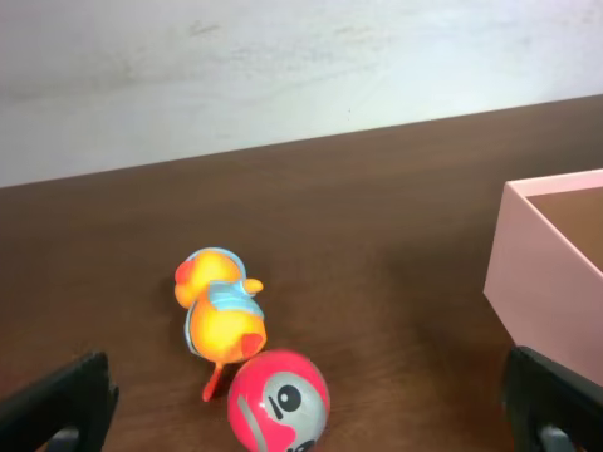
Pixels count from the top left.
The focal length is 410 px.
The spot at pixel 382,197 is how far from the camera? Around 461 millimeters.
i need the depth for the spot at pixel 138,55 Around 542 millimeters.
distance camera the spot at pixel 461,265 Around 353 millimeters.
Checking: how far is the spot at pixel 161,340 from the spot at pixel 524,379? Around 291 millimeters.
Tell me how far into the scene the spot at pixel 398,345 sits, measured from the camera. Around 292 millimeters.
Could you estimate how far the spot at pixel 161,340 is from the camera? Around 323 millimeters.
Let me know the depth of the spot at pixel 589,426. Around 66 millimeters.
How far is it from the spot at pixel 589,426 over to the spot at pixel 461,265? Around 301 millimeters.
